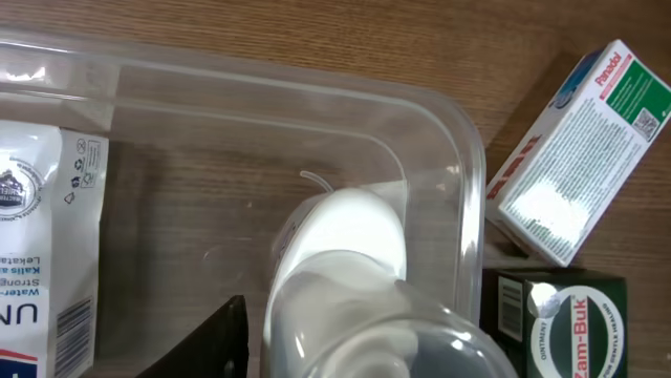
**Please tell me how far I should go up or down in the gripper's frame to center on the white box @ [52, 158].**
3.1 centimeters up

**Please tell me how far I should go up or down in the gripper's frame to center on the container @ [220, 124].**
2.7 centimeters up

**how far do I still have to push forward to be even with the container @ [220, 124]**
approx. 10.3 centimeters

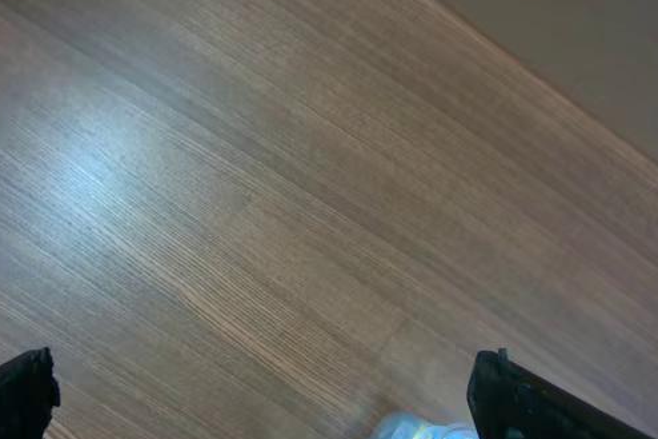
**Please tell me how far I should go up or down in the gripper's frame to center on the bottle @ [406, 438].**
23.8 centimeters down

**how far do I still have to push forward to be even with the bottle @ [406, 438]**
approx. 16.3 centimeters

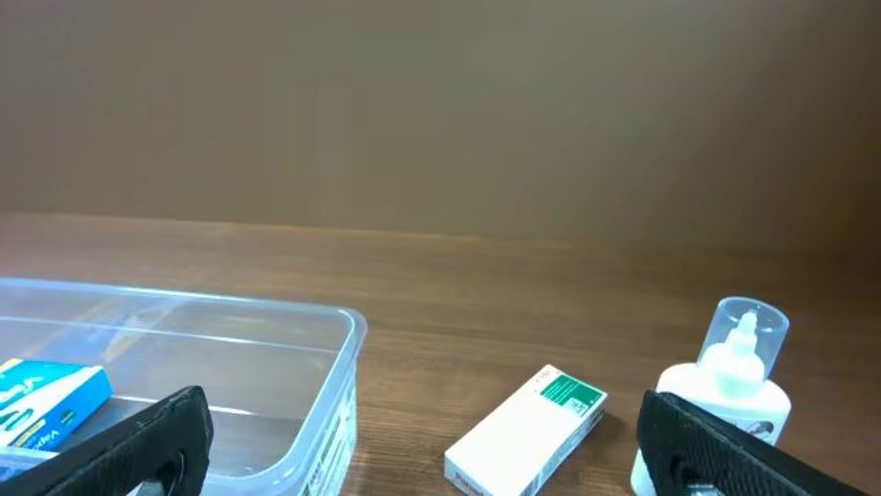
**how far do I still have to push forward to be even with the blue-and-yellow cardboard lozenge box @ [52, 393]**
approx. 15.8 centimeters

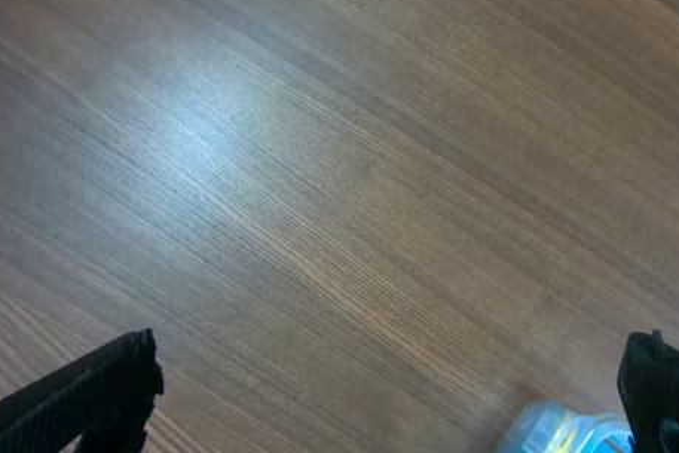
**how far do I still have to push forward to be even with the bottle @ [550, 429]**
approx. 16.3 centimeters

